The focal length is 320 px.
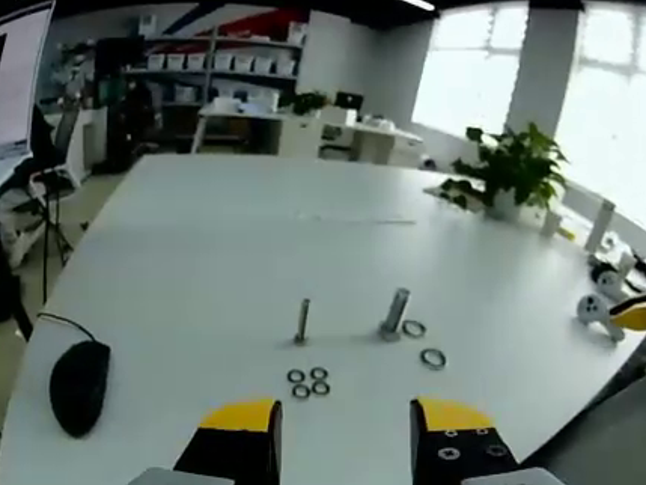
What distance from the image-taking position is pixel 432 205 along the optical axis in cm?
94.8

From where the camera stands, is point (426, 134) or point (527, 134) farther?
point (426, 134)

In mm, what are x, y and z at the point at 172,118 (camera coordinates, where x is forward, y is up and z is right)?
(4859, 2199, -2657)

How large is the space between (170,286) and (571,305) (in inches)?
29.90

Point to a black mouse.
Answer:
(79,384)

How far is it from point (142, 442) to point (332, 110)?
3508mm

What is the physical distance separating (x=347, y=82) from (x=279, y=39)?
1.477 meters

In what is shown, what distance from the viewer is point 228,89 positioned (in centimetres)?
493.2

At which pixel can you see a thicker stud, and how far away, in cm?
[396,312], 36.9 cm

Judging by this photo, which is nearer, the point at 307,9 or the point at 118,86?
the point at 118,86

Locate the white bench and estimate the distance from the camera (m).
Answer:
(216, 240), 0.543 m

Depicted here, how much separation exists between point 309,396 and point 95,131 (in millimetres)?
4175

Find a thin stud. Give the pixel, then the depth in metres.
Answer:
[301,321], 0.342 metres

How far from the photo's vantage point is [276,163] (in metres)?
1.105

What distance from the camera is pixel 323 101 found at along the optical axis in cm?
333.2

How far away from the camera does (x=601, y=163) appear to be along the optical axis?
174.9 cm

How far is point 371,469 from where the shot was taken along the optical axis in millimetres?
221

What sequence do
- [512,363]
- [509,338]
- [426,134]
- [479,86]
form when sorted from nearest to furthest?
[512,363] < [509,338] < [479,86] < [426,134]

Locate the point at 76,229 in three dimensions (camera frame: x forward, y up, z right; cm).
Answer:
(200.9, 13.5, -200.4)

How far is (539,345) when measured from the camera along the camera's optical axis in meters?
0.396

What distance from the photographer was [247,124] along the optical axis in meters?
4.738
